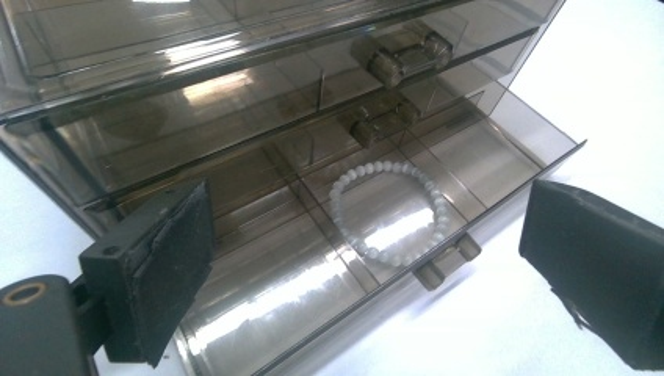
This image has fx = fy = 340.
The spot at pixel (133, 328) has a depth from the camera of 61 millimeters.
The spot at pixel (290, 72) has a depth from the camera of 102 millimeters.
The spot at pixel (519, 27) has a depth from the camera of 169 millimeters.
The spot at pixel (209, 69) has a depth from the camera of 85 millimeters.
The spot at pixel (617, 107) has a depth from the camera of 270 millimeters.
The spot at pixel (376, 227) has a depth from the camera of 178 millimeters.
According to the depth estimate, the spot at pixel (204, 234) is 87 millimeters from the camera.
